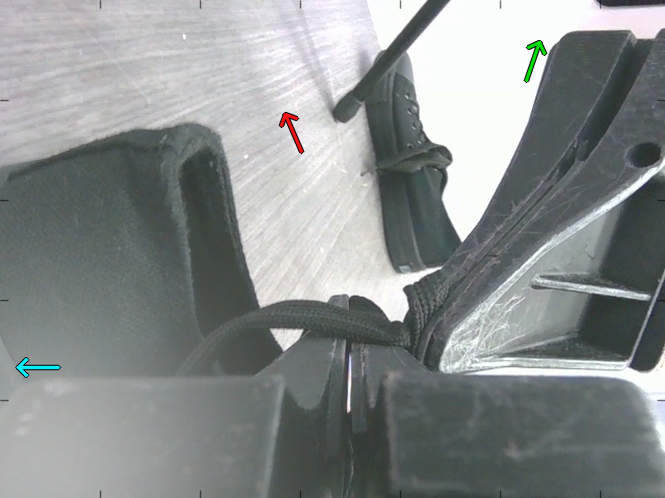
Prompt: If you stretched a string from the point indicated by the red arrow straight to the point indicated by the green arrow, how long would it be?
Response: 16.7 inches

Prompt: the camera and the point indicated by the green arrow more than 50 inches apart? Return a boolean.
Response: false

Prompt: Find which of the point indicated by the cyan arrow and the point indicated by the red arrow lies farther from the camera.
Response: the point indicated by the red arrow

